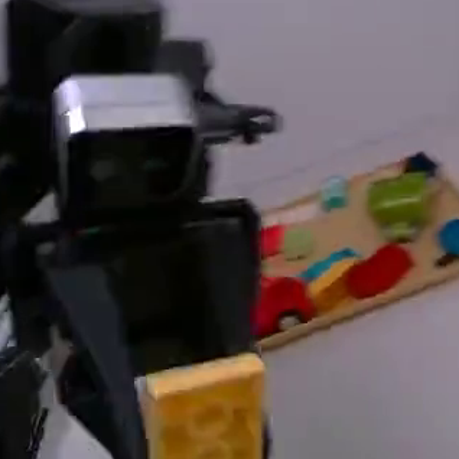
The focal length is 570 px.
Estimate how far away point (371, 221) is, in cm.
68.1
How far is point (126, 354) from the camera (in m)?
0.175
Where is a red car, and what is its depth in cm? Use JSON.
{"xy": [283, 302], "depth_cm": 54.9}
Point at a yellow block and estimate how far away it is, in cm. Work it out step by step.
Location: (202, 407)
Edges: (147, 441), (261, 424)
Size in pixels = sqrt((261 - 147)**2 + (441 - 424)**2) = 115 px
Real size ~ 3.1 cm
Depth = focal length * real size / size in pixels = 570 * 3.1 / 115 = 15.4 cm
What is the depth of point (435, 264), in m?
0.565
